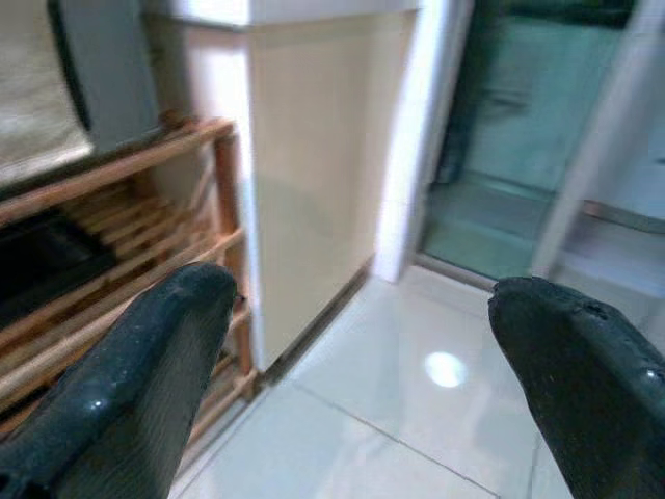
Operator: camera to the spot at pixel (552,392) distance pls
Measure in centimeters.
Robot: 8.0 centimeters
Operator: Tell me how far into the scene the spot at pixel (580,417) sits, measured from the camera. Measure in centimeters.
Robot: 7.2 centimeters
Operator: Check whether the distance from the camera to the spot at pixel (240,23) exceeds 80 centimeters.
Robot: no
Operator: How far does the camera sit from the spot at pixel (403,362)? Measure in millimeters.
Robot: 999 millimeters
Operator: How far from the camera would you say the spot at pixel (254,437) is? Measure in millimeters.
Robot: 843 millimeters
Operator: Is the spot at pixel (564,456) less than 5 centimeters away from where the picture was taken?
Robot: no
